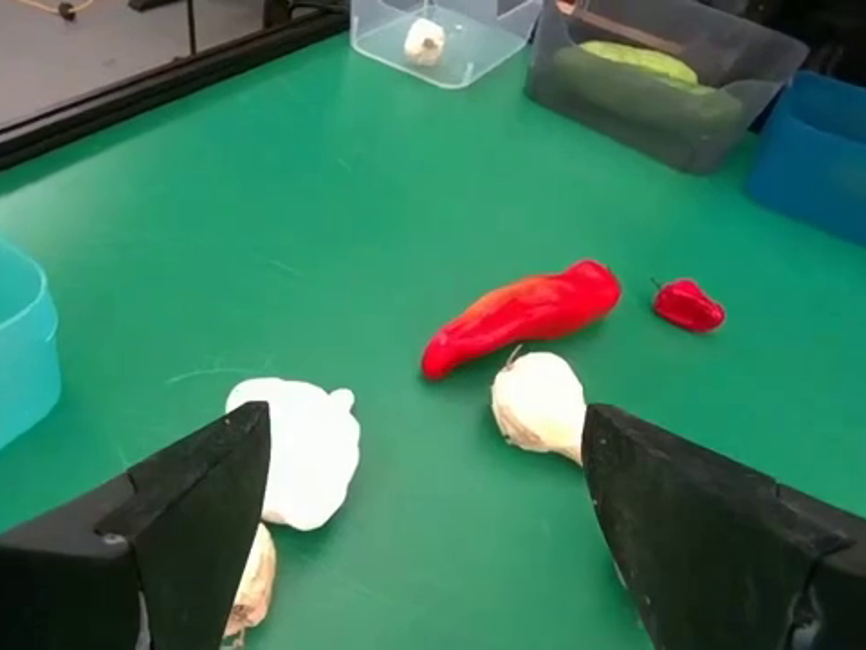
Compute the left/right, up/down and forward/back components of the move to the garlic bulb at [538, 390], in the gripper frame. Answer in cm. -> right: 7.1, down: 5.9, forward: 14.1
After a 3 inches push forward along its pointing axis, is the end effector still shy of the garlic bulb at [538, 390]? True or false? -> true
